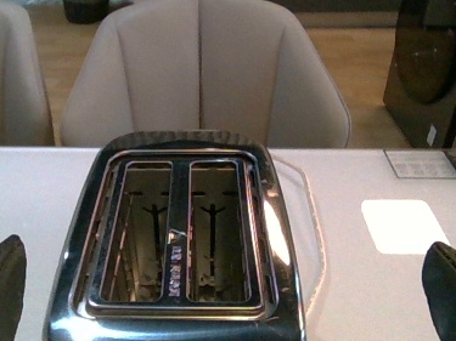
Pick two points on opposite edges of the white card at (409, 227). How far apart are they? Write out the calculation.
Physical size ≈ 9.5 cm
Edge pixels: (367, 227), (440, 227)
Apparent size = 440 - 367 = 73 px
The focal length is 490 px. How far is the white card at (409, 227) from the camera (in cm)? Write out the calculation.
Distance from the camera = focal length × physical size / apparent size = 490 × 9.5 / 73 = 63.8 cm
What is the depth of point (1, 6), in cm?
91.6
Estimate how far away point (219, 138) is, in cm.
42.8
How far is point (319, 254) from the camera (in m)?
0.577
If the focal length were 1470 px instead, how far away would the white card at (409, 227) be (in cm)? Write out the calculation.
Distance from the camera = focal length × physical size / apparent size = 1470 × 9.5 / 73 = 191.3 cm
